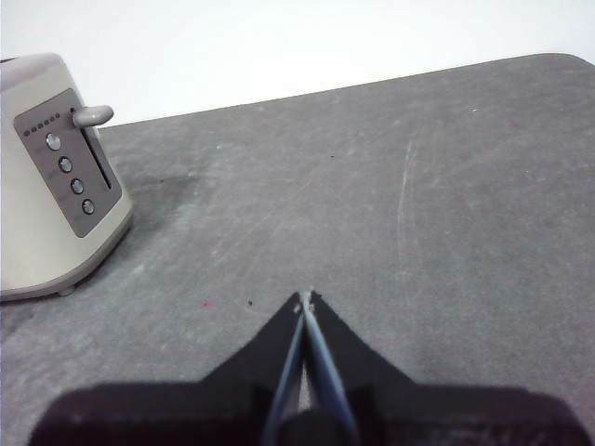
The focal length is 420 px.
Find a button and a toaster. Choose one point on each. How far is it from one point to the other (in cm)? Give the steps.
Button: pixel (52, 139), depth ~ 33.8 cm
Toaster: pixel (67, 204), depth ~ 34.9 cm
Offset in the image plane ~ 5.2 cm
Depth offset = 34.9 - 33.8 = 1.1 cm
Distance = sqrt(offset in the image plane**2 + depth offset**2) = sqrt(5.2**2 + 1.1**2) = 5.3 cm
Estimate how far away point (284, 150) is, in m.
0.56
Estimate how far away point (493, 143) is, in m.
0.46
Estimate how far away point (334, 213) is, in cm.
40.1
